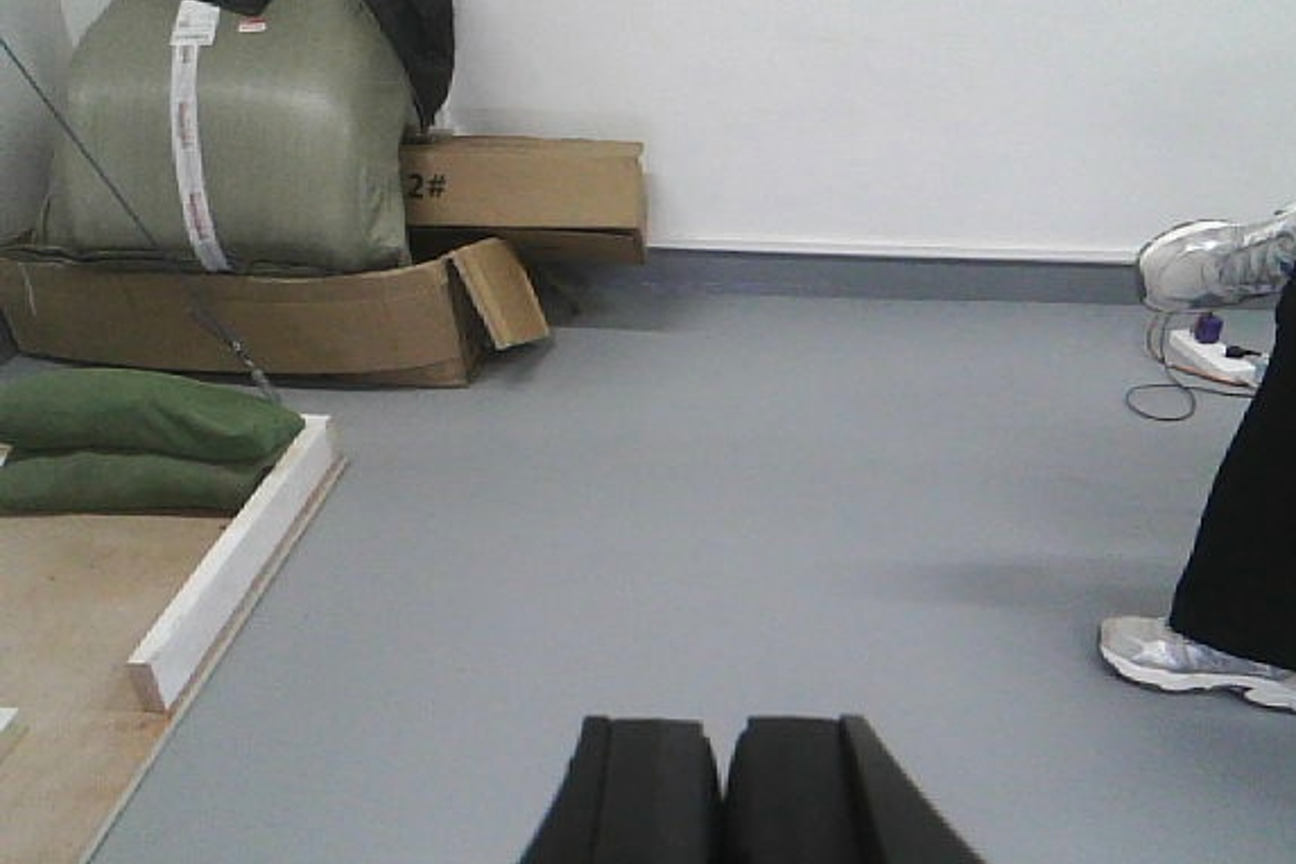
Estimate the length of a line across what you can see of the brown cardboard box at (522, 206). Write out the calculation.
Real size ≈ 24.4 cm
Edges: (521, 254), (525, 138)
Size in pixels = √((525 − 521)² + (254 − 138)²) = 116 px
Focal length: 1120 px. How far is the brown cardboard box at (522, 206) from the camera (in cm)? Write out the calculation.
Depth = focal length × real size ÷ size in pixels = 1120 × 24.4 ÷ 116 = 235.6 cm
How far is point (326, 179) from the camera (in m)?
2.025
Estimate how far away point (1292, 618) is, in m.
1.401
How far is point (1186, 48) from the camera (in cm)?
234.9
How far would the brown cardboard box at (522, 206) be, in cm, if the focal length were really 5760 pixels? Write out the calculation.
Depth = focal length × real size ÷ size in pixels = 5760 × 24.4 ÷ 116 = 1211.6 cm
